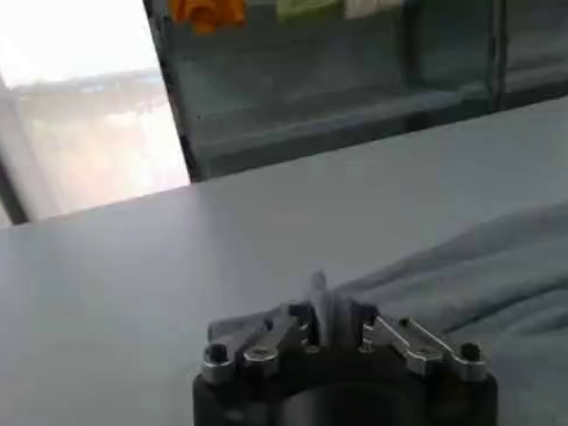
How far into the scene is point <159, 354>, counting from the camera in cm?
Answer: 25 cm
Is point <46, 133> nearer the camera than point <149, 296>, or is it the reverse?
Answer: point <149, 296>
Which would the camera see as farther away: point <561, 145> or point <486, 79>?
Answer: point <486, 79>
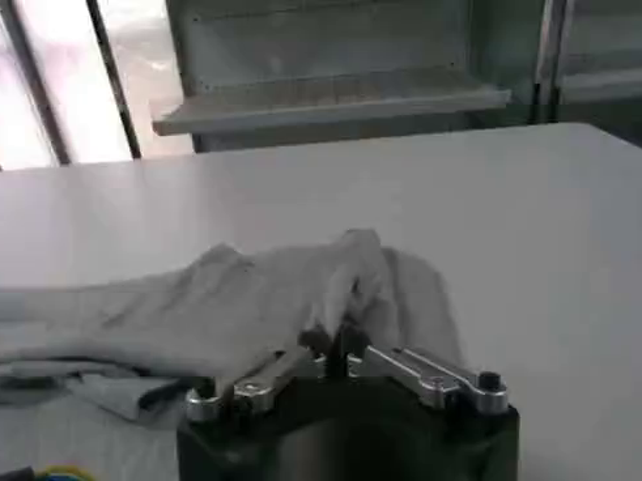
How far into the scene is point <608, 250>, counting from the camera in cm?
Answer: 29 cm
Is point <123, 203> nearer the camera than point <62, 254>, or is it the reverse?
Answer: point <62, 254>
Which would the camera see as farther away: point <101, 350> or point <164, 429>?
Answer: point <101, 350>
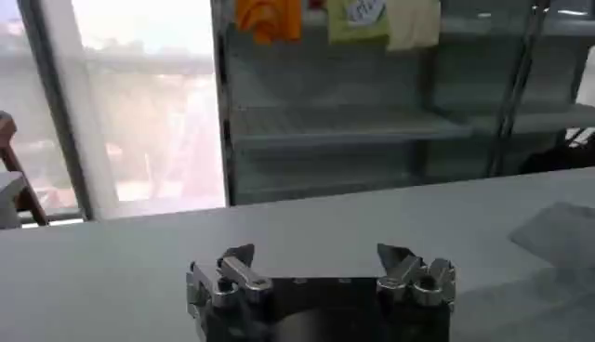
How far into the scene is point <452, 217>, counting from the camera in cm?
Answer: 43 cm
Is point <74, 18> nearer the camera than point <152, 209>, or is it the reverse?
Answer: point <74, 18>
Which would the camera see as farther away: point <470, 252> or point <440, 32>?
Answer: point <440, 32>
